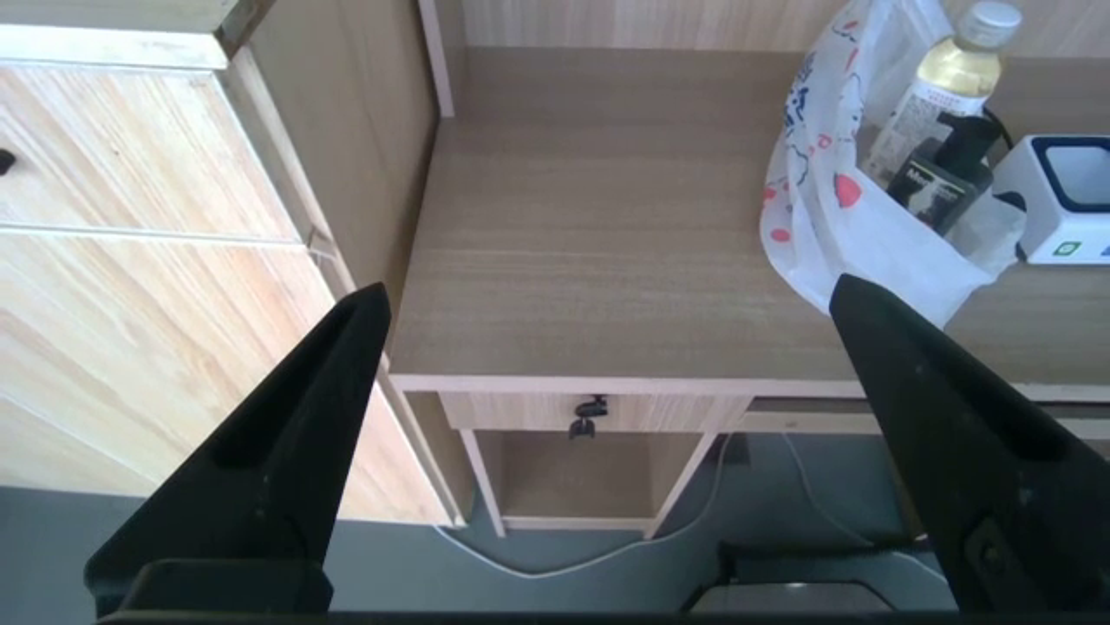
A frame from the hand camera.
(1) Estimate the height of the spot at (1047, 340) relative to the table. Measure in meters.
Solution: 0.000
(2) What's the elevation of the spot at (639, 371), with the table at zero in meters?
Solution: 0.000
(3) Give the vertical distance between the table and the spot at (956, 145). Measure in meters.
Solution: 0.116
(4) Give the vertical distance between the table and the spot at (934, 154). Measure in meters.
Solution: 0.100
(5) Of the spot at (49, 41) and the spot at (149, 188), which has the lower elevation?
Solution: spot at (149, 188)
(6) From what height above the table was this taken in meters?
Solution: 0.401
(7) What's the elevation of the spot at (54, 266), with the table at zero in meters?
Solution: 0.058
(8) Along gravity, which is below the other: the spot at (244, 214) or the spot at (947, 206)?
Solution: spot at (947, 206)
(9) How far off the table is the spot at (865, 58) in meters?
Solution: 0.132
